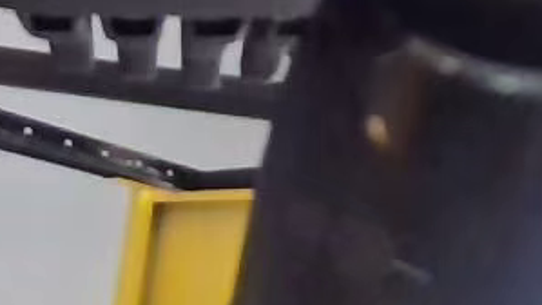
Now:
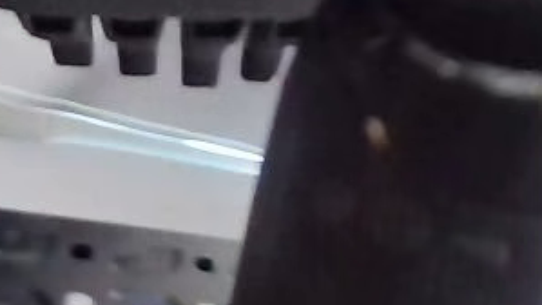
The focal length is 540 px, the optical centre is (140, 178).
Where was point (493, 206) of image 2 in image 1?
on the gripper
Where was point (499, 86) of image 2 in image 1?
on the gripper
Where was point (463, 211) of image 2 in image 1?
on the gripper
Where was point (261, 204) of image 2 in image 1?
on the gripper
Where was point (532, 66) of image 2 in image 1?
on the gripper
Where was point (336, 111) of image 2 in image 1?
on the gripper
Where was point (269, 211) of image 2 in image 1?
on the gripper
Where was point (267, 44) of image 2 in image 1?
on the gripper
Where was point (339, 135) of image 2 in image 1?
on the gripper
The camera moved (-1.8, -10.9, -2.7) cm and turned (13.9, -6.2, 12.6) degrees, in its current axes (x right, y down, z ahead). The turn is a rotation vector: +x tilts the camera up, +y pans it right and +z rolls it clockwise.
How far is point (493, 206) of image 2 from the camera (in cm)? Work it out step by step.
Same point in image 1: it moves with the camera, so can't triangulate
Estimated depth: about 4.9 cm
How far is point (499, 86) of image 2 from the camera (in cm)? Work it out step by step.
Same point in image 1: it moves with the camera, so can't triangulate
Estimated depth: about 4.7 cm
